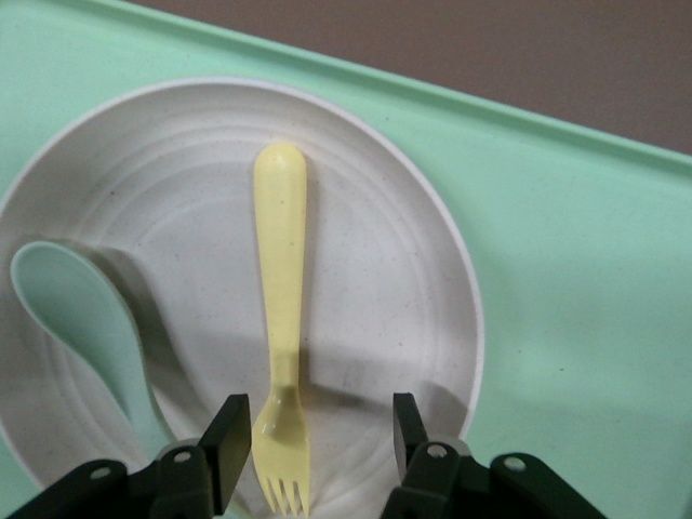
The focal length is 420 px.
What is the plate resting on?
The plate is resting on a light green tray.
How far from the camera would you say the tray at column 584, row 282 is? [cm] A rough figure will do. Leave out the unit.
18
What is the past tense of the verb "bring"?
The past tense of "bring" is "brought".
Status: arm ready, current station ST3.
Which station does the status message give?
The status message gives station ST3.
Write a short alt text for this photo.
A pale yellow fork and a pale green spoon lie on an off-white plate on a green tray, with black gripper fingers at the bottom.
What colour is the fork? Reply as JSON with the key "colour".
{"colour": "yellow"}
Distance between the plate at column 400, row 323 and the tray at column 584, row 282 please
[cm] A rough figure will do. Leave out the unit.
8
